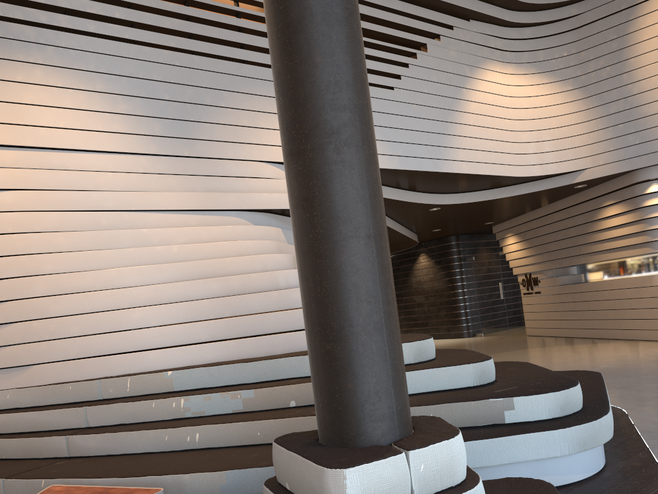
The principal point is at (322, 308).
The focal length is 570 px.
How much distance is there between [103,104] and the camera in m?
5.11

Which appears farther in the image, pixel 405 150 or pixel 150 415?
pixel 405 150

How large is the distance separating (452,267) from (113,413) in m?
11.8

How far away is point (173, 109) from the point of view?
5.51m

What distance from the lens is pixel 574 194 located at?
1026 centimetres

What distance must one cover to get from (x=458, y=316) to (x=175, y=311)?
36.7 ft

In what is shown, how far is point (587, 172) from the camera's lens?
886 centimetres

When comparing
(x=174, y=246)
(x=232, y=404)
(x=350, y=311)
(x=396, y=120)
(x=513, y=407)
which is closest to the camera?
(x=350, y=311)

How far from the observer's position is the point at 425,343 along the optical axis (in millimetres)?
4258

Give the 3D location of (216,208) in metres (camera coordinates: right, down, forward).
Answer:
(-1.05, -0.99, 5.63)

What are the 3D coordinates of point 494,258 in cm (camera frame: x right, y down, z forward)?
(430, -123, 1415)

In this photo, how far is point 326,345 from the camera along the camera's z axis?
2.12m

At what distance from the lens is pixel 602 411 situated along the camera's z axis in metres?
3.55

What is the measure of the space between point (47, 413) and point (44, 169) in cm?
205

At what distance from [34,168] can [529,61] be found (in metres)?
7.59

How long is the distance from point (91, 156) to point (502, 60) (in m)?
6.62

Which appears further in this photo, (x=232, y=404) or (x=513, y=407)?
(x=232, y=404)

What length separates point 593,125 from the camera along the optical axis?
8755 mm

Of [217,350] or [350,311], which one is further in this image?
[217,350]

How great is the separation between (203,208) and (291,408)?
2.45 meters

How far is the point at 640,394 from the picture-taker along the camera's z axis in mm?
5555

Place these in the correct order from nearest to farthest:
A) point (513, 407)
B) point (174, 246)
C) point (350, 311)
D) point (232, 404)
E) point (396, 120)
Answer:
point (350, 311), point (513, 407), point (232, 404), point (174, 246), point (396, 120)

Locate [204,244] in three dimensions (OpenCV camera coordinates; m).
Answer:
(-1.09, -0.60, 5.26)
